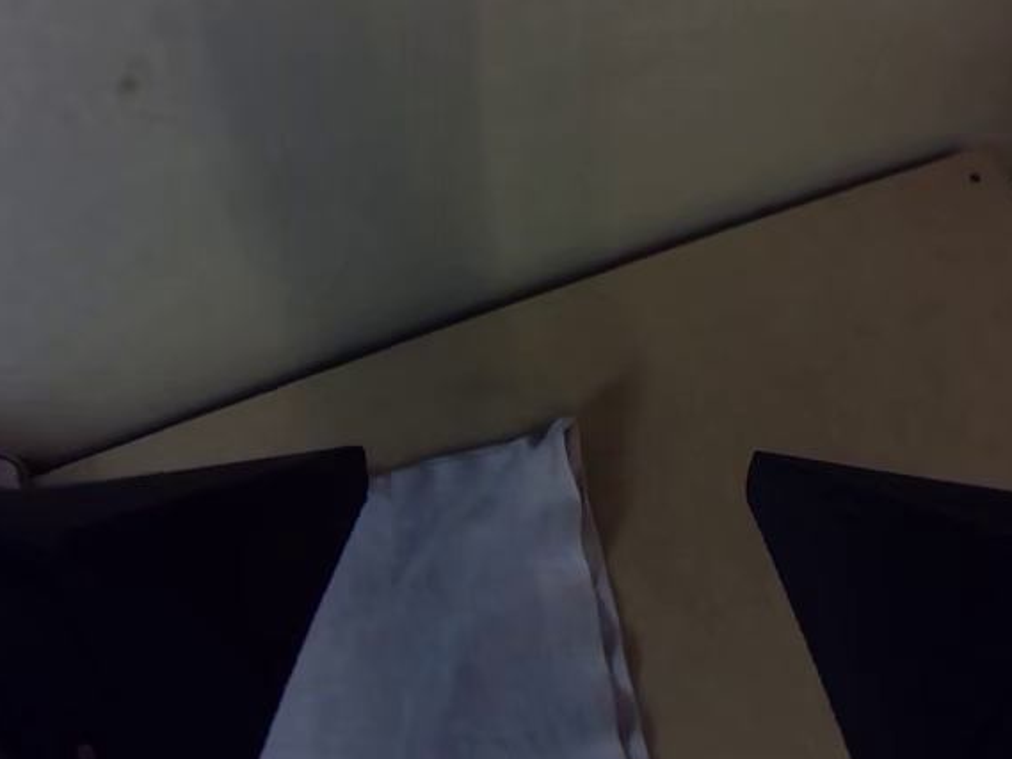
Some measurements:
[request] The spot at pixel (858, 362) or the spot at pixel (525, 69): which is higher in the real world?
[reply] the spot at pixel (525, 69)
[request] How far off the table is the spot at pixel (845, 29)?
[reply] approximately 3.6 inches
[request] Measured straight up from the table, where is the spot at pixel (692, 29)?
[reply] approximately 4.3 inches
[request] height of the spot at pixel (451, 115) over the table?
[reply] approximately 4.1 inches
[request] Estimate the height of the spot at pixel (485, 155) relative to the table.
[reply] approximately 3.1 inches
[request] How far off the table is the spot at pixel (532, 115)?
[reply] approximately 3.5 inches
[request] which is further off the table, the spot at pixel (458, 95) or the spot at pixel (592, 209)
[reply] the spot at pixel (458, 95)
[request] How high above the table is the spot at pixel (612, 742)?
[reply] approximately 0.0 inches
